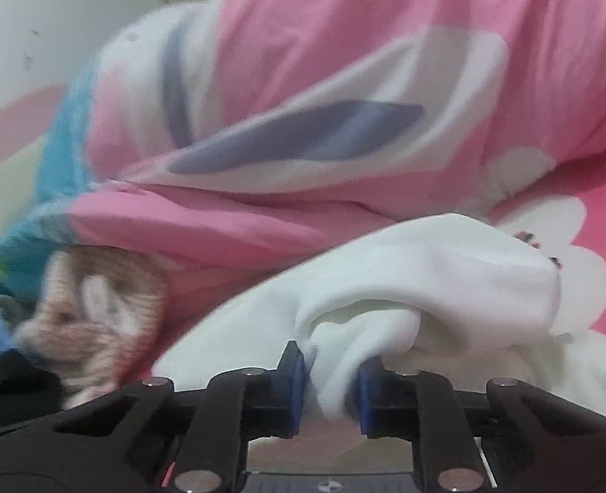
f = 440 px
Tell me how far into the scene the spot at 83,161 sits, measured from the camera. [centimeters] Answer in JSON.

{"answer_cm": 57.4}

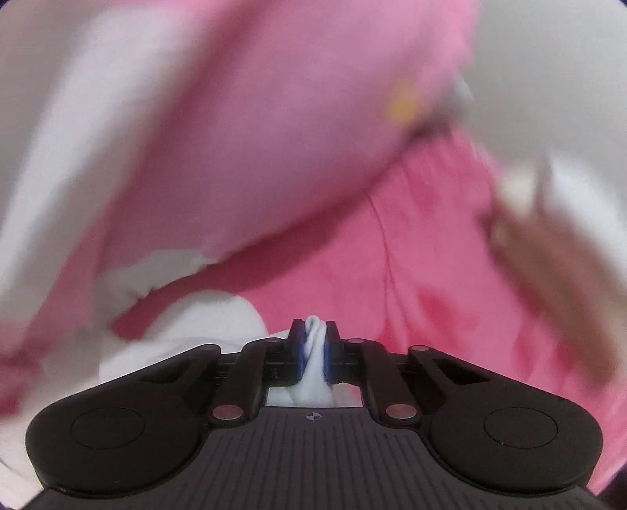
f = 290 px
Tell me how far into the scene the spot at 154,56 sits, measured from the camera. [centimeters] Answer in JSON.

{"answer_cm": 6.6}

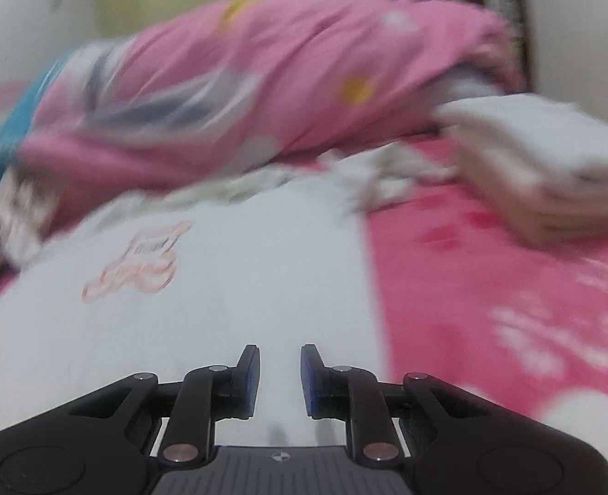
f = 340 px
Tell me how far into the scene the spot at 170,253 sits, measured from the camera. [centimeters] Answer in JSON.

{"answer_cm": 41.7}

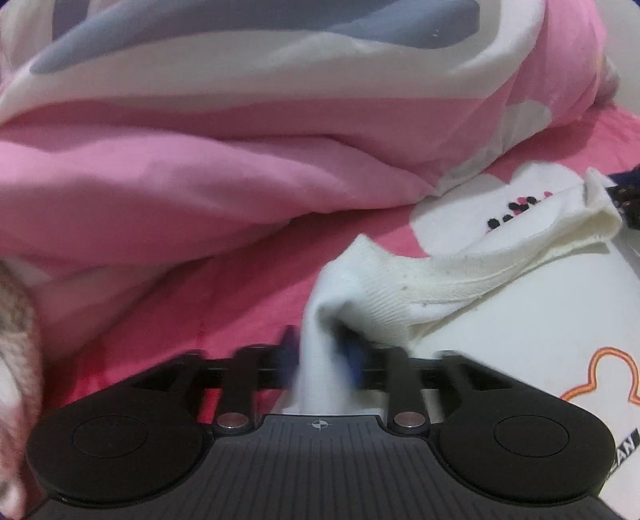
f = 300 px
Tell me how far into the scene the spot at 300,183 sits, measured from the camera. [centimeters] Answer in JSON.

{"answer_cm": 17.2}

